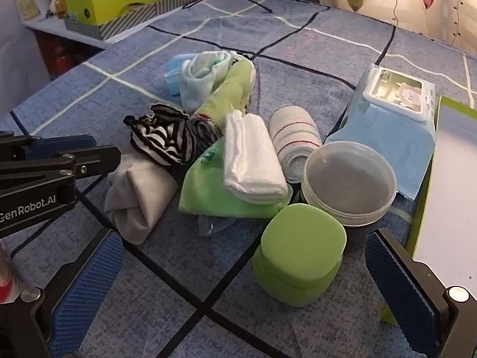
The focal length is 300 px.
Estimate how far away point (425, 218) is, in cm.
22.9
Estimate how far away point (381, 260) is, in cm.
9.3
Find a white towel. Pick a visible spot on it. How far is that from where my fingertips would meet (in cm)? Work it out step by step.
Where the fingertips would meet: at (244, 227), depth ≈ 12.9 cm
White towel: at (255, 178), depth ≈ 20.4 cm
Ahead = object depth - fingertip depth = 20.4 - 12.9 = 7.5 cm
Right of the fingertips ≈ 0.8 cm
Down from the fingertips ≈ -1.4 cm
Total distance = √(ahead² + right² + down²) = √(7.5² + 0.8² + (-1.4)²) = 7.7 cm
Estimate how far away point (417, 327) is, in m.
0.063
